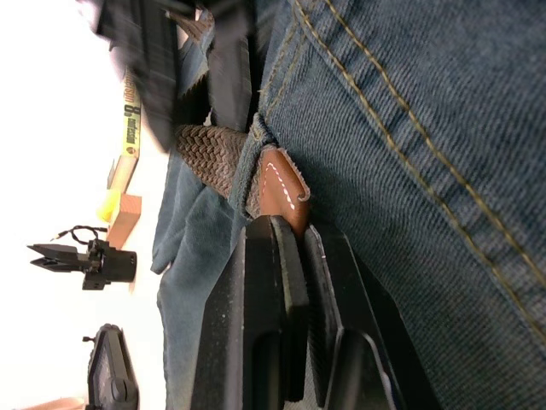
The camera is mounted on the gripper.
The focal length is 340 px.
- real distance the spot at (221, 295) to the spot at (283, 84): 7.8 cm
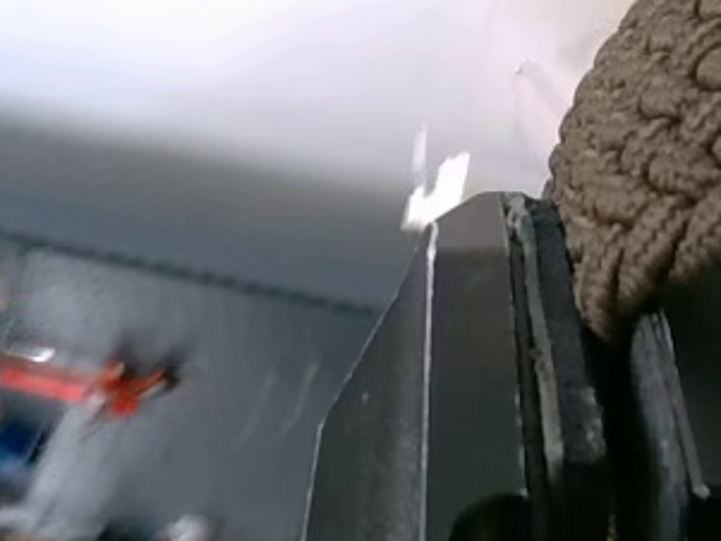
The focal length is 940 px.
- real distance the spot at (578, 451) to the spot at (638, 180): 2.1 cm
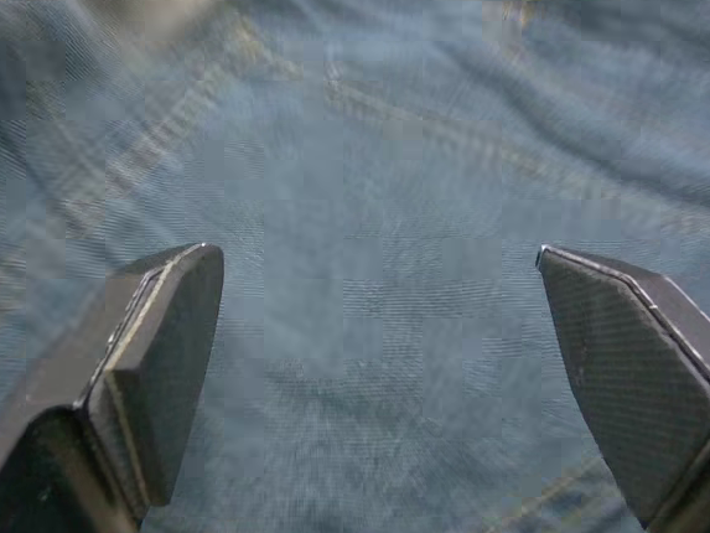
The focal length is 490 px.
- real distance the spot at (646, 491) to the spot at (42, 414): 8.1 cm
